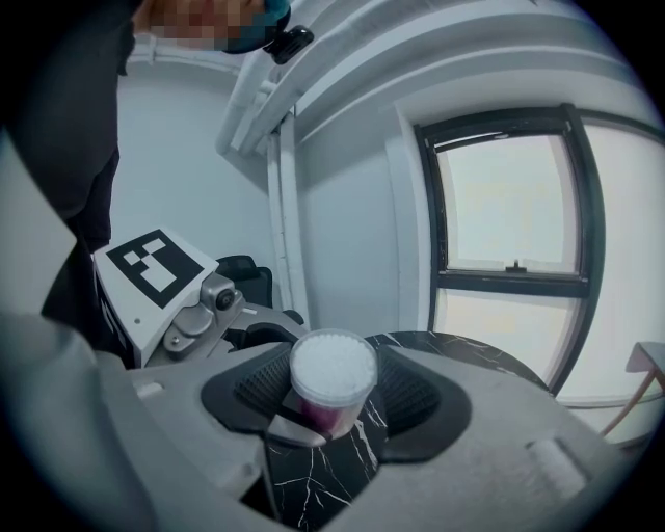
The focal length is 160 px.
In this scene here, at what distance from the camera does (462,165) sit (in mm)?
623

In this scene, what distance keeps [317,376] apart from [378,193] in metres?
0.751

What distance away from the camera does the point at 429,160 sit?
2.236 feet

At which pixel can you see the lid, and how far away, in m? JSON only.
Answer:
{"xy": [334, 364], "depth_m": 0.083}

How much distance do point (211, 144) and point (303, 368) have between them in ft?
5.219

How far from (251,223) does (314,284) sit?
69.8 cm

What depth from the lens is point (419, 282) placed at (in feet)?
2.002

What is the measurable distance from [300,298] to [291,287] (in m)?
0.091

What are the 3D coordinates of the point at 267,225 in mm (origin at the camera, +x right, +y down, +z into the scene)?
(-563, -337, 1232)

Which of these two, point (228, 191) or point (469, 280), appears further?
point (228, 191)

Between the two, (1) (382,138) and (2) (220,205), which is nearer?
(1) (382,138)

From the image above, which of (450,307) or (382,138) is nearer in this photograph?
(382,138)

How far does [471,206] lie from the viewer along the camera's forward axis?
65.6 centimetres

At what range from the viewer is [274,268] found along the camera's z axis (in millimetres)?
1238

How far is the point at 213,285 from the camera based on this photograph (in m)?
0.101

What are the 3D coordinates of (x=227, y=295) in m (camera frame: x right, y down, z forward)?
(-0.085, 0.023, 0.109)

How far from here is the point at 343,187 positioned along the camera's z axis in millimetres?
811

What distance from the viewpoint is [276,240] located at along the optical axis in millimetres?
964
